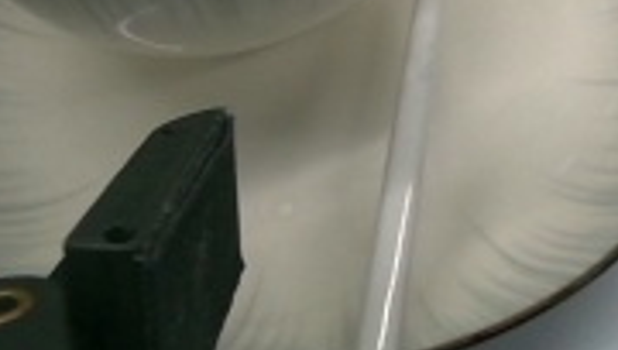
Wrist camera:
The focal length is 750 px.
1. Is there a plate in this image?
Yes
